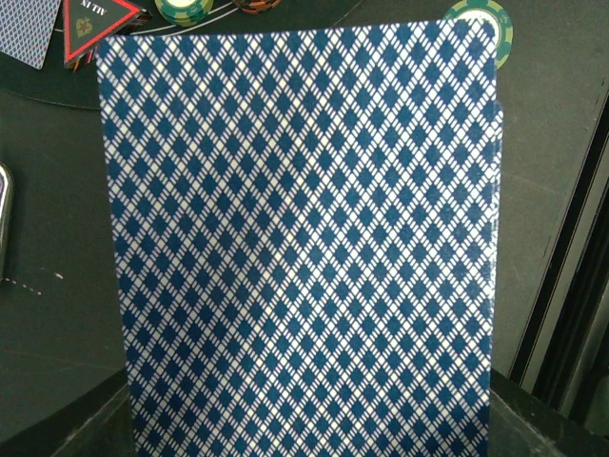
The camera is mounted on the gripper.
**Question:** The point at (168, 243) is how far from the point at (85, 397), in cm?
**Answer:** 3.1

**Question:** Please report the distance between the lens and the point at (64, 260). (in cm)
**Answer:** 26.6

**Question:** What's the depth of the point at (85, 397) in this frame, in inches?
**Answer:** 2.5

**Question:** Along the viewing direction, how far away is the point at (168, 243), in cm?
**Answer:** 6.2

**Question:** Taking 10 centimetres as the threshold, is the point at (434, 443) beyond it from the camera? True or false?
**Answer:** false

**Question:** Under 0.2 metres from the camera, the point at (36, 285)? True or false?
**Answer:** false

